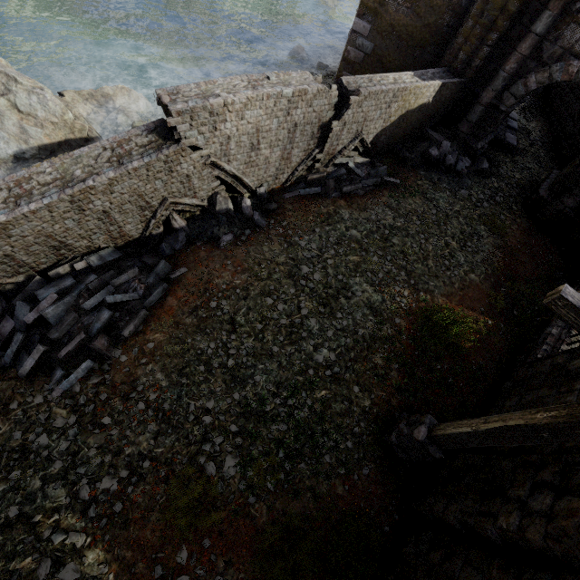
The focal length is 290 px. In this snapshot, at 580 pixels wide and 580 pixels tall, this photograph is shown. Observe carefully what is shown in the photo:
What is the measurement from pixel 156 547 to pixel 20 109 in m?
12.8

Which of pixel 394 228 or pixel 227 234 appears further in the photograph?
pixel 394 228

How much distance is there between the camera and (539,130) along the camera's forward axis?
46.0 feet

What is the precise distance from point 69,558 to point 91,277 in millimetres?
4999

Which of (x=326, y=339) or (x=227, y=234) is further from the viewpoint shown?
(x=227, y=234)

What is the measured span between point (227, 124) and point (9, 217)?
15.1 feet

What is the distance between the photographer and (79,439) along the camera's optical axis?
17.5ft

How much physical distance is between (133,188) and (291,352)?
5.07 meters

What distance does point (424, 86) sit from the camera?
8.98 m

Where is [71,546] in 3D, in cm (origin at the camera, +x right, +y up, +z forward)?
(-353, -413, 468)

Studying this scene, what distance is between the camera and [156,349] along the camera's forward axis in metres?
6.31

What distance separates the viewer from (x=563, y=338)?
738 cm

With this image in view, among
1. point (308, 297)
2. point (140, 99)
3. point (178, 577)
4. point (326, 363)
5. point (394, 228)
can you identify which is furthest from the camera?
point (140, 99)

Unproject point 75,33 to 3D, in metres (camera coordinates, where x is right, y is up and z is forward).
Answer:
(-12.10, 14.51, 16.38)

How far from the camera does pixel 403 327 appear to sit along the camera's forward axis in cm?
764

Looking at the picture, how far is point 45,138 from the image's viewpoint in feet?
31.4

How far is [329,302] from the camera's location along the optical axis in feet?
24.8

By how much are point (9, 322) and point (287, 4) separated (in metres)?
28.4

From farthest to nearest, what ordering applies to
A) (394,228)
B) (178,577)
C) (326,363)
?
1. (394,228)
2. (326,363)
3. (178,577)

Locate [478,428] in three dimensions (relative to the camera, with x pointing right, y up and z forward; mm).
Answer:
(2779, -2042, 4285)

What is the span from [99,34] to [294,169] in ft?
57.4

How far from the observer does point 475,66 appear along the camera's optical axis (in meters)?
9.76

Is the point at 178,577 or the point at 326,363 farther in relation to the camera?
the point at 326,363
